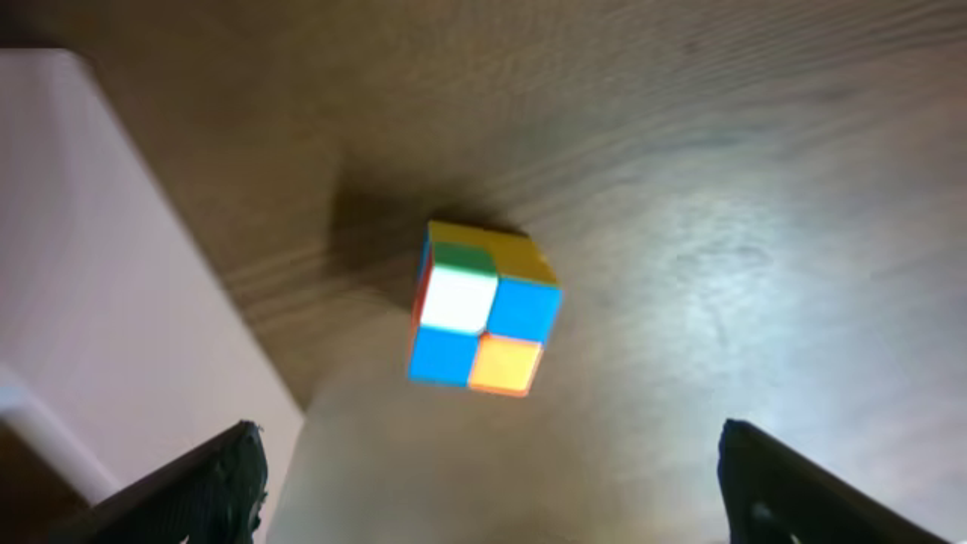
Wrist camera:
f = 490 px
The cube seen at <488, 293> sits 8.9 cm from the gripper's fingertips.
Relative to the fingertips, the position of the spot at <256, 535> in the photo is lower.
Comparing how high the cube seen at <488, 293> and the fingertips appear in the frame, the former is higher.
